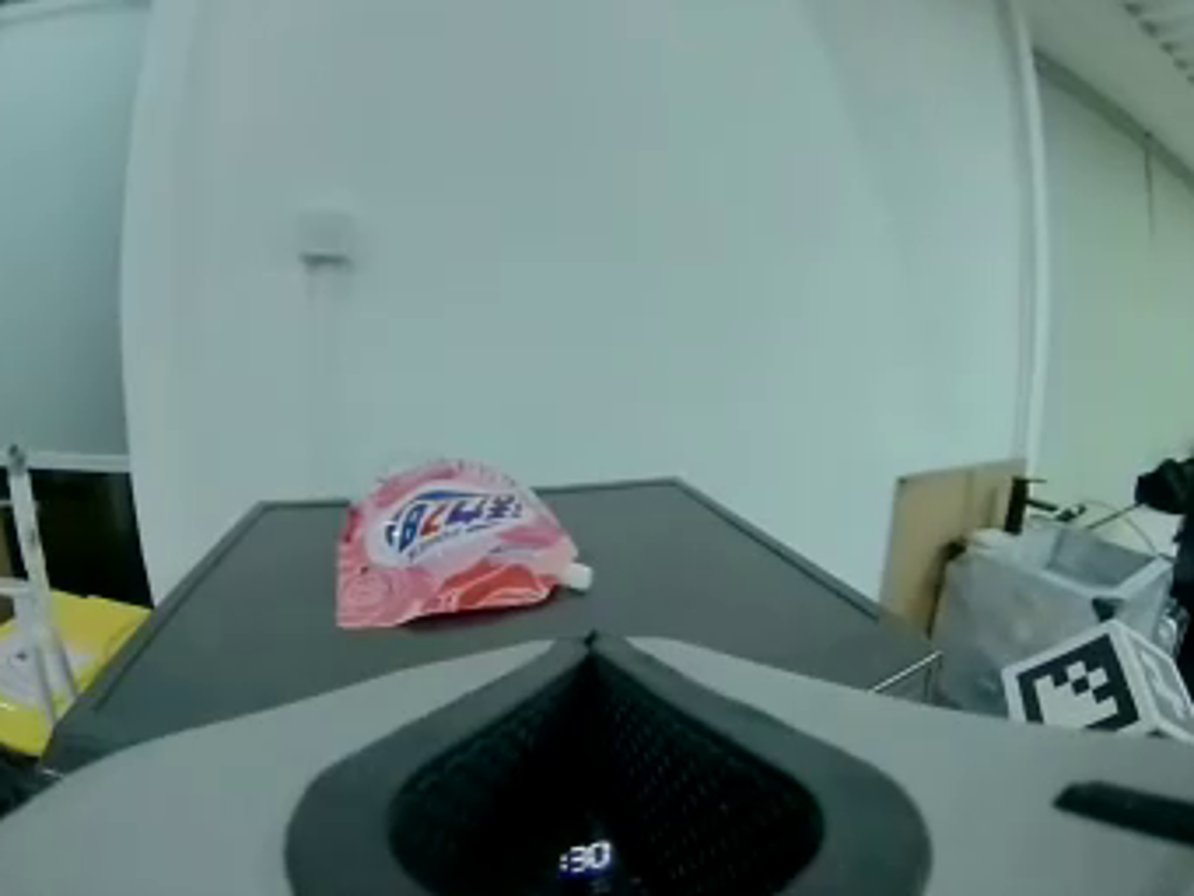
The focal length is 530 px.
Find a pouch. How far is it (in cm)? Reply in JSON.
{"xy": [449, 540], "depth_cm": 45.1}
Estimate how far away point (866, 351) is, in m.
1.194
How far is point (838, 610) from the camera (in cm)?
39.0
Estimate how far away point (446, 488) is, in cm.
51.8
